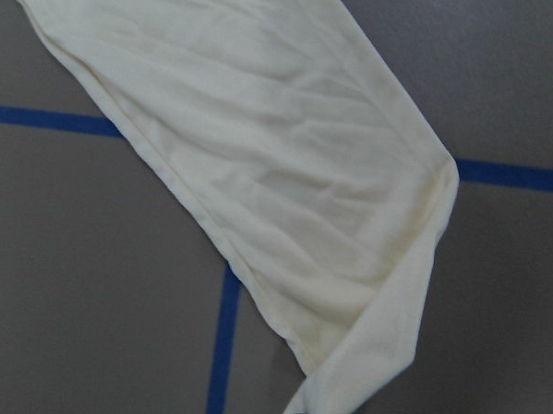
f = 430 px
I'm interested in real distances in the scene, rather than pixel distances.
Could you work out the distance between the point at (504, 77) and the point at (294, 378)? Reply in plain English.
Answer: Taking depth into account, the point at (504, 77) and the point at (294, 378) are 174 mm apart.
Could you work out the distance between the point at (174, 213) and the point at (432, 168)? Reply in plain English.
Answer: Taking depth into account, the point at (174, 213) and the point at (432, 168) are 132 mm apart.
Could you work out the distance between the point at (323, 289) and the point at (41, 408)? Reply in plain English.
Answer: Taking depth into account, the point at (323, 289) and the point at (41, 408) are 178 mm apart.
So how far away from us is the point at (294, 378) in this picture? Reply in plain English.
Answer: The point at (294, 378) is at a depth of 213 mm.
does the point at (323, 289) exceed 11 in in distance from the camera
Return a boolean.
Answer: false
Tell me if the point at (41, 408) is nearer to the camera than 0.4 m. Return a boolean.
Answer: true
